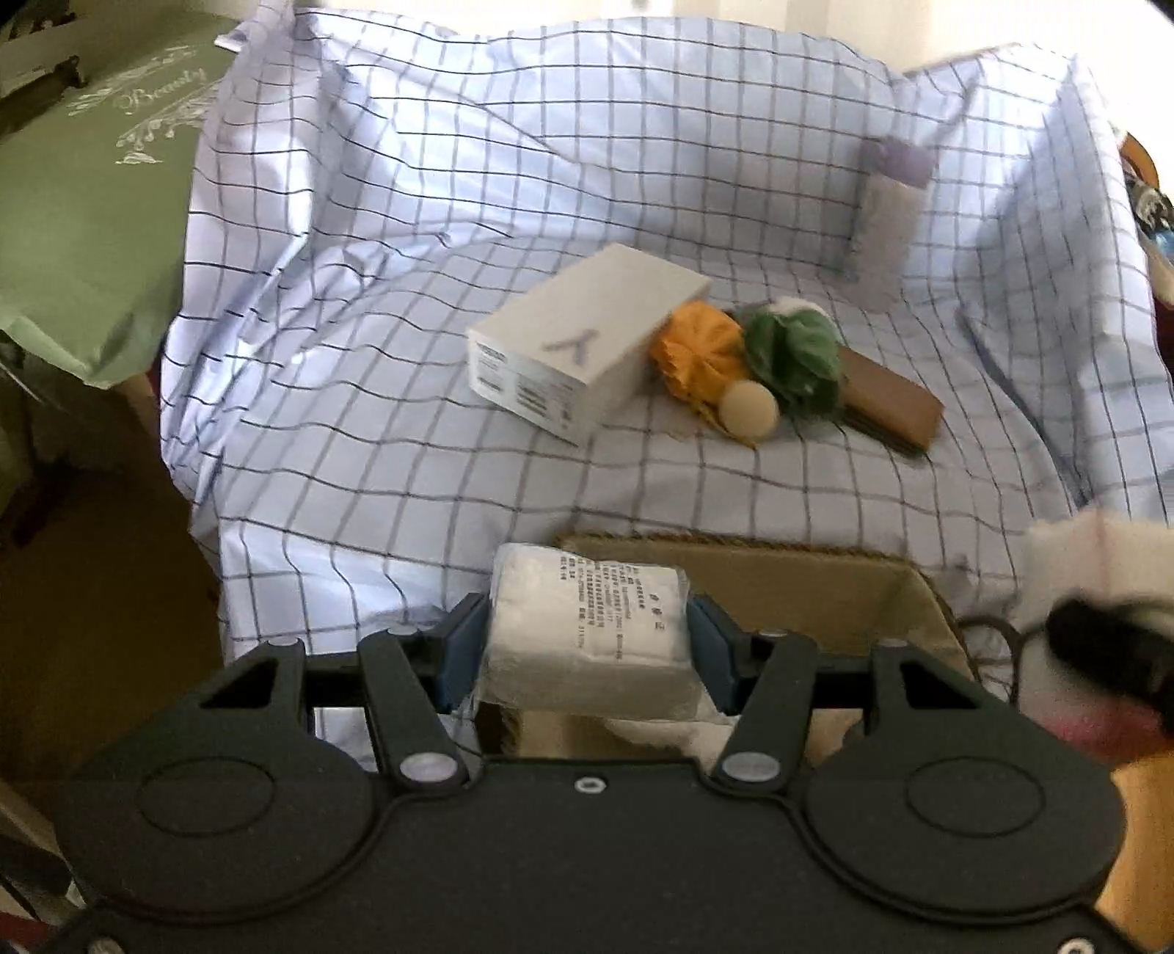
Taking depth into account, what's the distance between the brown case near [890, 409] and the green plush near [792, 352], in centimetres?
around 10.1 centimetres
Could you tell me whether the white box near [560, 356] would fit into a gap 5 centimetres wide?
no
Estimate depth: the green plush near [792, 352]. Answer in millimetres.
around 312 millimetres
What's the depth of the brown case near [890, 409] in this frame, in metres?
around 0.348 metres
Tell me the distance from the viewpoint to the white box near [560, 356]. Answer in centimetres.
around 31.3 centimetres
